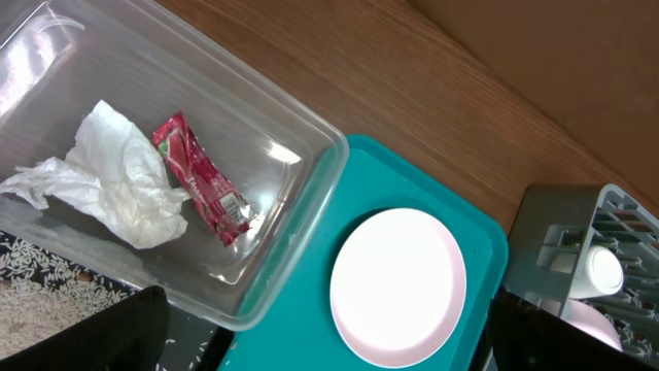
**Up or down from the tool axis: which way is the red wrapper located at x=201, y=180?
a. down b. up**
a

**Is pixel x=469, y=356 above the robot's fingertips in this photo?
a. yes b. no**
b

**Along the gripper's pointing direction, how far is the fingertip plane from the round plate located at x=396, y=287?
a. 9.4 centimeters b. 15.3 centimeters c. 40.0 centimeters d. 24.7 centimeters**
d

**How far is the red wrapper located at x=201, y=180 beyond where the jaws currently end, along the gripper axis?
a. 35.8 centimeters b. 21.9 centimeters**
b

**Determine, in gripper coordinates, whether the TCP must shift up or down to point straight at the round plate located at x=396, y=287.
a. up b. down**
b

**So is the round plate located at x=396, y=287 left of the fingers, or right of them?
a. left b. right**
b

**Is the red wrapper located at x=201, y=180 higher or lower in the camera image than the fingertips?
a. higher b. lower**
a

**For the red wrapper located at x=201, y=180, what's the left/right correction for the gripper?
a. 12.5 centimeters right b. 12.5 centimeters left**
b

